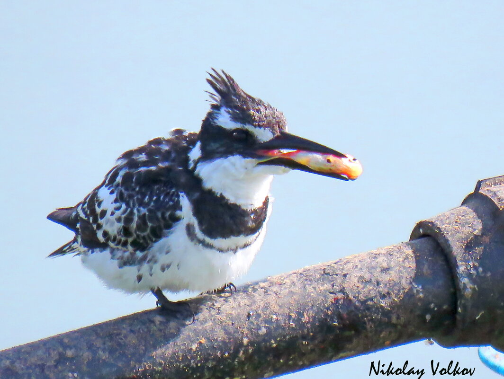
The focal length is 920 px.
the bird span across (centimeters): 9
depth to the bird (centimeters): 53
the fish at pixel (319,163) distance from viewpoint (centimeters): 47
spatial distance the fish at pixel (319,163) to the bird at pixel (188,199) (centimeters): 9
